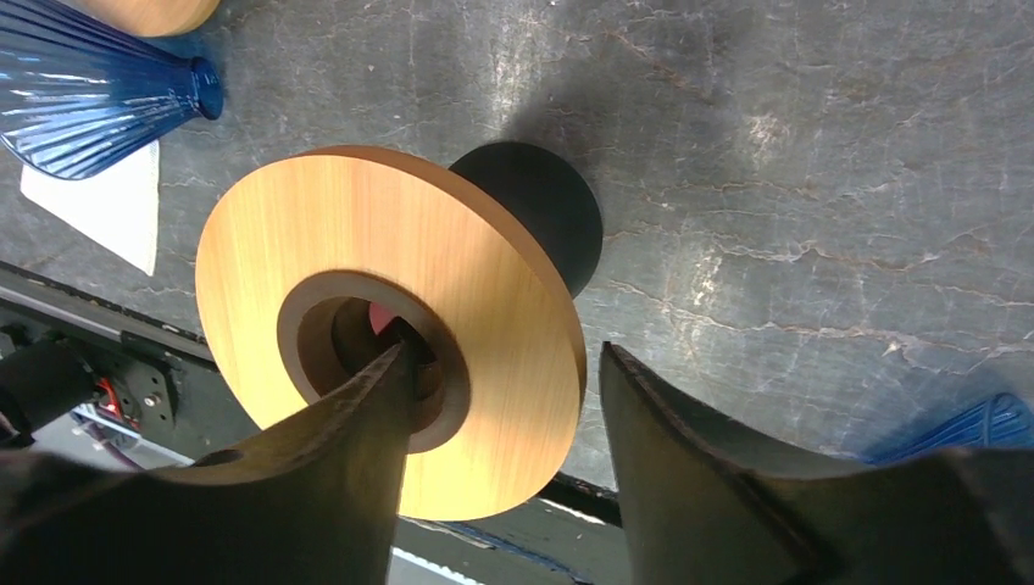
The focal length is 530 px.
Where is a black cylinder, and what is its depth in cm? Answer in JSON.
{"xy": [537, 185], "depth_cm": 23.0}
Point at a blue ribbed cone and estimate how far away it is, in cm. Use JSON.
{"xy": [98, 92], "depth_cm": 26.2}
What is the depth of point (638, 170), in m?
0.244
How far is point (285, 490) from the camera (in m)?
0.063
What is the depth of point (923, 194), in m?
0.212
